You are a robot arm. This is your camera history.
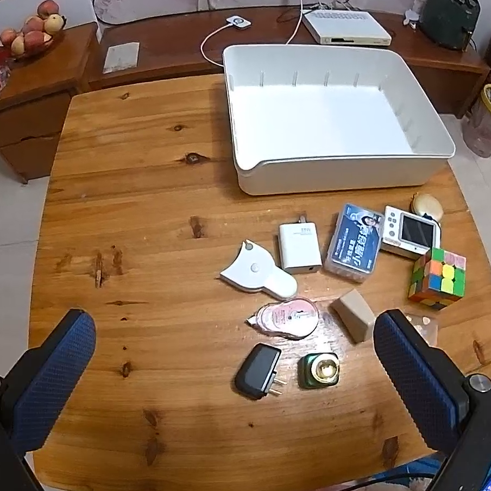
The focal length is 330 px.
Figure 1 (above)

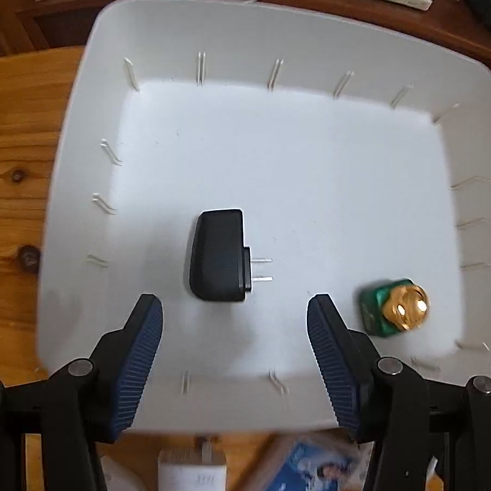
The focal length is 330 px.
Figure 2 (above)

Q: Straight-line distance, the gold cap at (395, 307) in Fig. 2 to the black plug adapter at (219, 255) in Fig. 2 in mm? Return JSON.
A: {"estimate_mm": 117}
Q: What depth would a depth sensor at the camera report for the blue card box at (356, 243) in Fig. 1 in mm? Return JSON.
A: {"estimate_mm": 370}
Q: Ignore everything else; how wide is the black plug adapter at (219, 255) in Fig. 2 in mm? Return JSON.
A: {"estimate_mm": 38}
